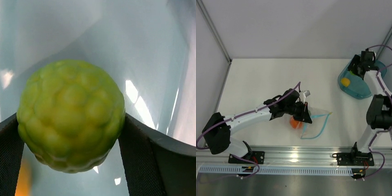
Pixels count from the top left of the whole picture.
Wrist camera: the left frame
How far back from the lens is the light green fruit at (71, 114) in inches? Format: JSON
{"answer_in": 3.8}

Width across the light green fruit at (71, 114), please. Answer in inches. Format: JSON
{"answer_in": 2.7}

